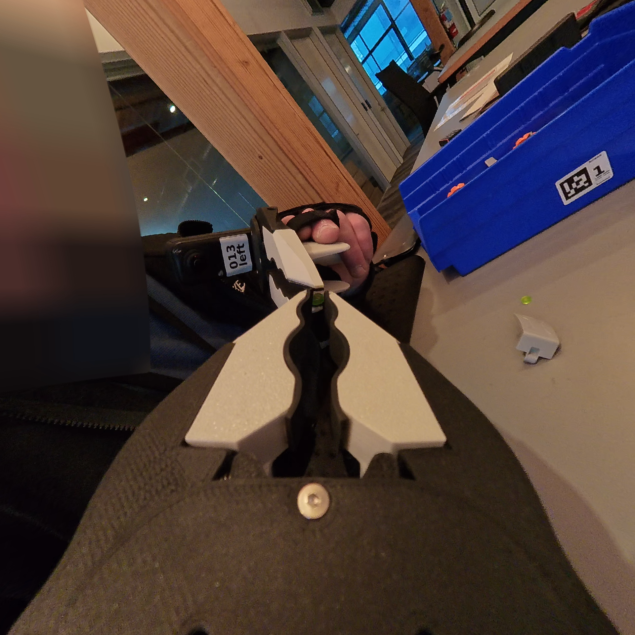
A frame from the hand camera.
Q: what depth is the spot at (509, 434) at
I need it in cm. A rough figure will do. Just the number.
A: 19
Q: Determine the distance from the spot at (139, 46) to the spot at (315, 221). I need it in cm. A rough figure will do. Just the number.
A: 75
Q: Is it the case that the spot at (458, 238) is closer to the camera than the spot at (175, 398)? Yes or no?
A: no
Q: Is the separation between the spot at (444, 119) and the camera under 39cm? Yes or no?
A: no
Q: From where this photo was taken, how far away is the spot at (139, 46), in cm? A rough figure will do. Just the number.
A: 59
